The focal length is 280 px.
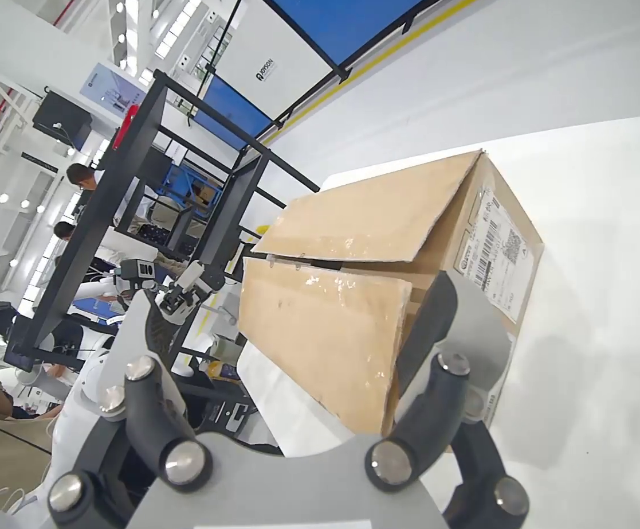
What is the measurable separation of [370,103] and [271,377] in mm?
2350

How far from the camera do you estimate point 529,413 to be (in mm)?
260

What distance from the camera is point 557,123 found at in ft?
3.294

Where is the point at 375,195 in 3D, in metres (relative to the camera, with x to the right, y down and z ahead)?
(0.056, -0.071, 0.290)

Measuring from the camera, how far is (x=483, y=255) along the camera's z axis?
0.780 feet

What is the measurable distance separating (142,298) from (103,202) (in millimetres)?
765

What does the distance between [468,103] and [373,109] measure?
36.43 inches

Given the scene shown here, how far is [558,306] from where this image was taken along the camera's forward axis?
27.4 centimetres

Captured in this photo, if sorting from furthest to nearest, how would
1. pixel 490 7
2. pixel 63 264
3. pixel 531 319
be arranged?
pixel 490 7
pixel 63 264
pixel 531 319

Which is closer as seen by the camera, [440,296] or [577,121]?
[440,296]

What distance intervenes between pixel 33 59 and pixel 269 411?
3.573 m

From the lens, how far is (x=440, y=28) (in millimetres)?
1927

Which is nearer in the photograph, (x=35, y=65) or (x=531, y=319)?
(x=531, y=319)

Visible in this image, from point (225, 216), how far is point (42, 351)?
1.922 feet

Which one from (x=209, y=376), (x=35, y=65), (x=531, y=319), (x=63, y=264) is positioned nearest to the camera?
(x=531, y=319)

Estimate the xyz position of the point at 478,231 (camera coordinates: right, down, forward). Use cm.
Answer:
(12.7, -2.6, 22.8)

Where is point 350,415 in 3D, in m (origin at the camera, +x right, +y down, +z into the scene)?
(0.022, 0.114, 0.212)

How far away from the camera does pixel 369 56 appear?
8.584ft

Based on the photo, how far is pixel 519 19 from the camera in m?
1.359

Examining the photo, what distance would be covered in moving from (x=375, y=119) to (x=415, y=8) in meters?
0.971

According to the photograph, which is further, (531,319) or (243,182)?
(243,182)

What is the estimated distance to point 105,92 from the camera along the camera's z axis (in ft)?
7.963

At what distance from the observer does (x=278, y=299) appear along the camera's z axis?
0.346 m
